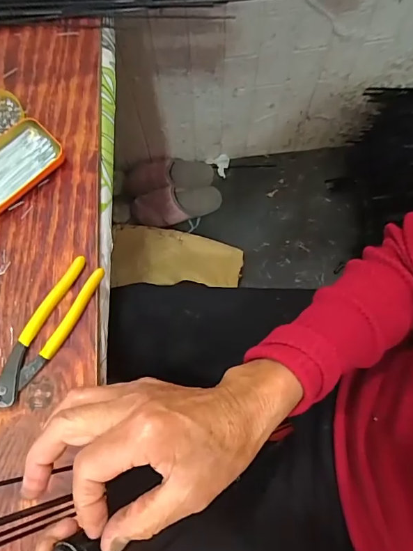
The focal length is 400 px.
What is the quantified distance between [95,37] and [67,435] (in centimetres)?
51.5

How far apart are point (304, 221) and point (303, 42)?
0.497 metres

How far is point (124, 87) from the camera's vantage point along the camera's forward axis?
3.360 ft

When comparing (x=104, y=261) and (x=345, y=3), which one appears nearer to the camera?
(x=104, y=261)

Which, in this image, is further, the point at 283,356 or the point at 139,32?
the point at 139,32

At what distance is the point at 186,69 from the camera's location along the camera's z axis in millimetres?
983

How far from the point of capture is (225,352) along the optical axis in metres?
0.521

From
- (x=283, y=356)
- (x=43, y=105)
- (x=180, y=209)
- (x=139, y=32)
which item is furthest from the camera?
(x=180, y=209)

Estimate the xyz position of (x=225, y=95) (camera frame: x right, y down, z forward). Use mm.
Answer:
(39, -470, 1087)

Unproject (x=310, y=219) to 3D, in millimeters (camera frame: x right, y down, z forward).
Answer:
(308, -170, 1288)

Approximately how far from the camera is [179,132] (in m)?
1.191

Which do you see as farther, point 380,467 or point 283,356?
point 380,467

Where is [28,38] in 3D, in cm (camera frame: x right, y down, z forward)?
(-24.5, -31.8, 53.1)

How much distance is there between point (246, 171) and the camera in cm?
135.1

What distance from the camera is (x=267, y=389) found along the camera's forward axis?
0.276m

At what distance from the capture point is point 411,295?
33.3 centimetres

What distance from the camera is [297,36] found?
0.954 meters

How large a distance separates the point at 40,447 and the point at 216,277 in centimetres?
83.2

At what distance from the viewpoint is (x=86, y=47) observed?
526mm

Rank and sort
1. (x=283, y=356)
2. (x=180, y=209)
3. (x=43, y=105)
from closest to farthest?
1. (x=283, y=356)
2. (x=43, y=105)
3. (x=180, y=209)

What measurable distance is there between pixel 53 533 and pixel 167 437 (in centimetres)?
9.3

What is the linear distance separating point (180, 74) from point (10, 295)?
78.5 cm

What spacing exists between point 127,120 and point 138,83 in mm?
133
